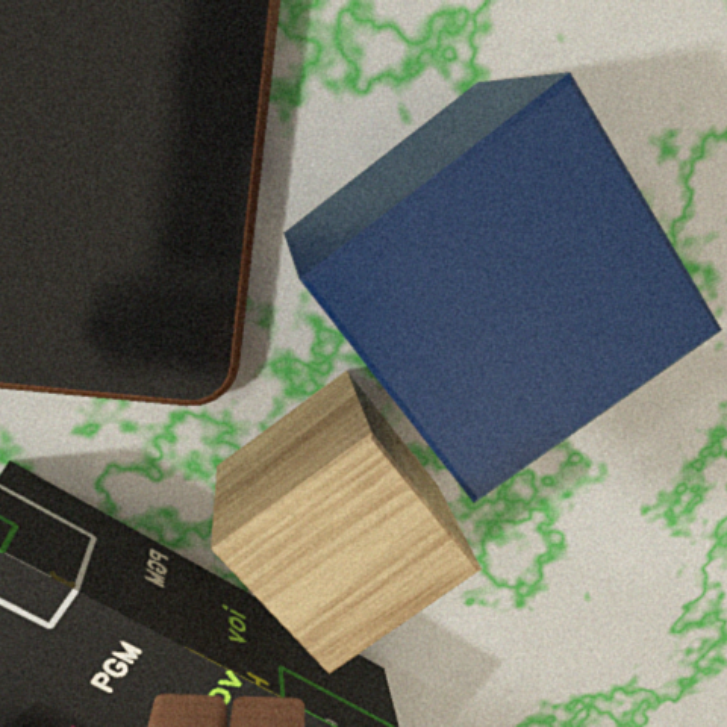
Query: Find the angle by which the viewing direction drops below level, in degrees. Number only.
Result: 70
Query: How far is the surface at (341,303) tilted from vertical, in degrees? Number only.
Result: 90
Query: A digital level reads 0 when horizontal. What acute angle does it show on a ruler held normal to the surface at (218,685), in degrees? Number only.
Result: 90
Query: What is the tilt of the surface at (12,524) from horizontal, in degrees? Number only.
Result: 90
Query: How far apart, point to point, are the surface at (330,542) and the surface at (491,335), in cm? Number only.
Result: 5
